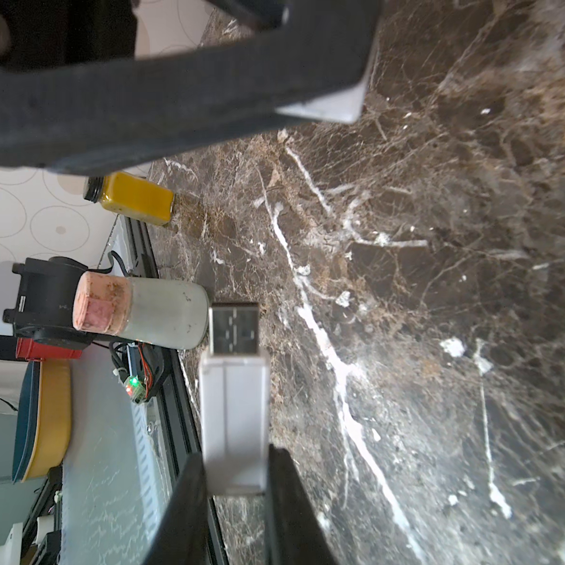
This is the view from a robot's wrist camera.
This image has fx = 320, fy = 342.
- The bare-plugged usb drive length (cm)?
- ~5.0 cm.
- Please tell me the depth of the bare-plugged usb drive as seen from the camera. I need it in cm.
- ~8.0 cm.
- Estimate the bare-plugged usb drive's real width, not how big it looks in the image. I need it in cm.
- ~1.8 cm.
